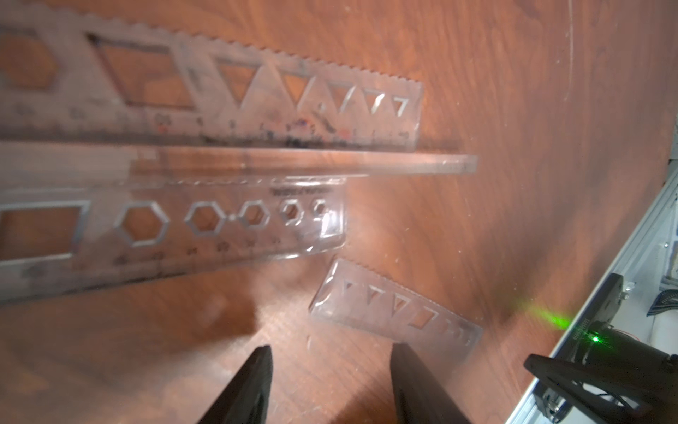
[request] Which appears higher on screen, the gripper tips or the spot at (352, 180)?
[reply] the spot at (352, 180)
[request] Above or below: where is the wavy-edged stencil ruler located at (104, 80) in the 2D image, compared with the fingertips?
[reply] above
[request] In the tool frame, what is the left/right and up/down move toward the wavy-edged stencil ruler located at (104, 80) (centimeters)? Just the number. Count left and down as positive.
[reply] [6.7, -9.0]
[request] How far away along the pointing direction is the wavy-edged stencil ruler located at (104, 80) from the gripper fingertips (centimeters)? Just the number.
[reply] 1.6
